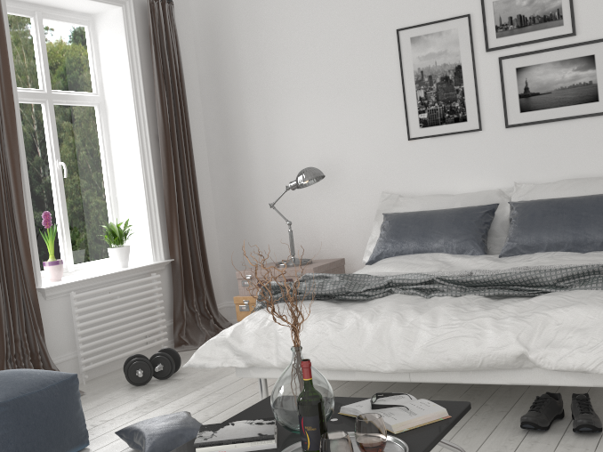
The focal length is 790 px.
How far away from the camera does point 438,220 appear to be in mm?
5178

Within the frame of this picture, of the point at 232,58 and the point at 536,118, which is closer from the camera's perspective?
the point at 536,118

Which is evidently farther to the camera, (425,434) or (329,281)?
(329,281)

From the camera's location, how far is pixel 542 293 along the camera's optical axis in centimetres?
357

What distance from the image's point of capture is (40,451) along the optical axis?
11.2ft

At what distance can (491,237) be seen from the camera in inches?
205

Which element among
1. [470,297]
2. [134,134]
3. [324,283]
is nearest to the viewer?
[470,297]

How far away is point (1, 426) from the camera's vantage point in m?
3.31

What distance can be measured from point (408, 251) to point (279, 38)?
214cm

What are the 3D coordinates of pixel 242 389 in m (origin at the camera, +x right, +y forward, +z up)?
(-0.34, 4.55, -0.94)

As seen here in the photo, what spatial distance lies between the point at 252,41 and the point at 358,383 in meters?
3.15

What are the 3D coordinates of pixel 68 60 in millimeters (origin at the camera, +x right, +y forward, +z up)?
(-1729, 5805, 1228)

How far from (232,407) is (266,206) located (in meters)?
2.52

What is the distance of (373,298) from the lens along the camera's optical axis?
401 centimetres

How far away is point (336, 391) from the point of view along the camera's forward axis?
169 inches

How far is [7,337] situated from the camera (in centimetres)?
461

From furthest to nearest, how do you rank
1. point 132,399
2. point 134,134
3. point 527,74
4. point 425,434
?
1. point 134,134
2. point 527,74
3. point 132,399
4. point 425,434

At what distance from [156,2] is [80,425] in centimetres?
355

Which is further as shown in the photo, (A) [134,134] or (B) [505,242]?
(A) [134,134]

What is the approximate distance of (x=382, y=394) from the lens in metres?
2.77

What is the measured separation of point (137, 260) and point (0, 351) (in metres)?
1.65

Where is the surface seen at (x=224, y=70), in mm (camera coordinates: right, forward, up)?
(-635, 6493, 1280)

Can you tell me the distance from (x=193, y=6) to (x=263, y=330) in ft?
12.1
